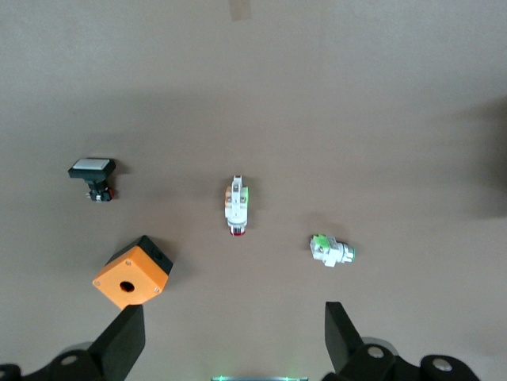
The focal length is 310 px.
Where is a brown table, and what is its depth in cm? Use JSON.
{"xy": [380, 118], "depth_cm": 39.7}
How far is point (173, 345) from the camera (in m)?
0.584
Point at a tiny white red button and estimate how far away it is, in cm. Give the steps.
Location: (237, 208)
Opposite edges: (235, 235), (238, 175)
Size in pixels = sqrt((238 - 235)^2 + (235 - 175)^2) = 60 px
True size ≈ 8.5 cm
Distance from the camera = focal length * true size / size in pixels = 310 * 8.5 / 60 = 43.9 cm
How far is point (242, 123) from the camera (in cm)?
40.4
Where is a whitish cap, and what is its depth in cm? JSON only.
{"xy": [90, 163], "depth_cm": 41.2}
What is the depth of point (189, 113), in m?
0.401
